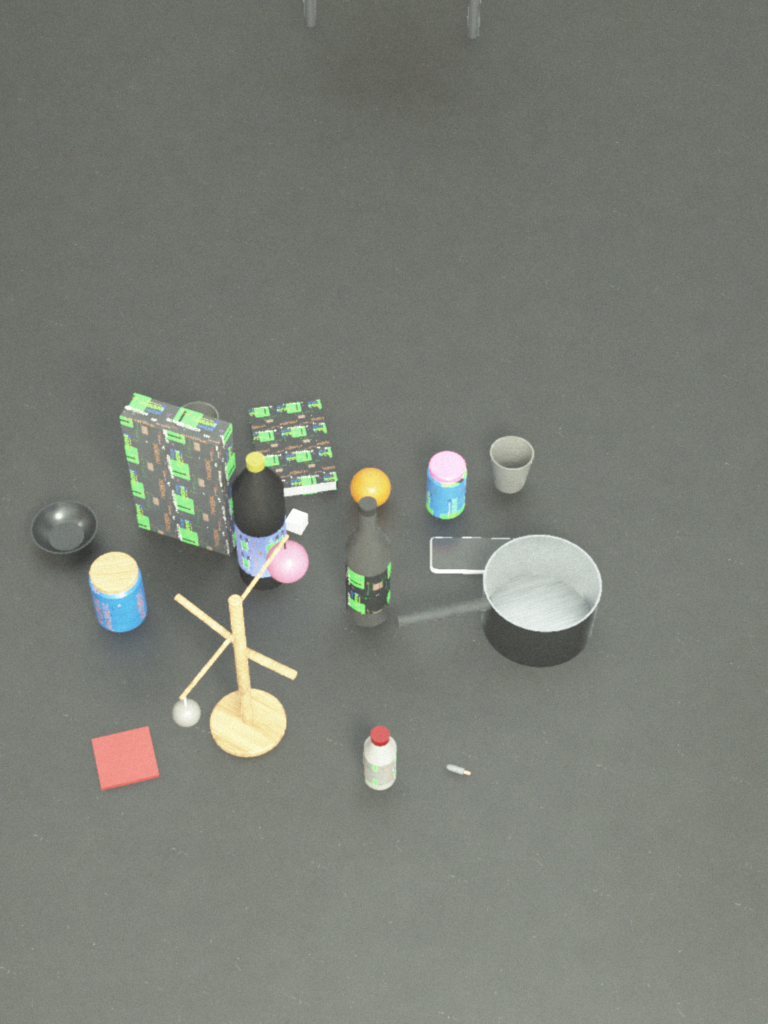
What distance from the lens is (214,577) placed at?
3037 mm

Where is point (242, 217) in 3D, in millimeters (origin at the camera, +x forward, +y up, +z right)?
(3603, 619, -297)

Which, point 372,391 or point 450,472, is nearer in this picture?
point 450,472

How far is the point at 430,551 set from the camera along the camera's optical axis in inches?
120.75

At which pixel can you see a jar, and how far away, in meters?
(446, 485), 3.041 meters

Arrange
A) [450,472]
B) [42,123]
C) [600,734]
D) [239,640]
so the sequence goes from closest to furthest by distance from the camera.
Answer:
[239,640] → [600,734] → [450,472] → [42,123]

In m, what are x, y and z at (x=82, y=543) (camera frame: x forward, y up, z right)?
(3.072, -0.056, -0.540)

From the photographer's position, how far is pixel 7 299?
3451 millimetres

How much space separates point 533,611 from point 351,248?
966mm

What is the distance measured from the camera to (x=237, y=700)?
2866mm

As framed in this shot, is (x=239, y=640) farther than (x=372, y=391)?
No

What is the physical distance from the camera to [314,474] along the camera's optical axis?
3.147 metres

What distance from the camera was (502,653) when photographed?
2.936 metres

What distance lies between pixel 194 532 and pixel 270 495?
26.9cm

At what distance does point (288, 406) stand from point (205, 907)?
1010 mm

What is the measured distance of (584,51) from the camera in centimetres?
395.1

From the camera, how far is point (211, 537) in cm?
304.0

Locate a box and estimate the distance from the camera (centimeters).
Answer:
(181, 472), 292.0 centimeters

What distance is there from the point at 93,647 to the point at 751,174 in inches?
69.93
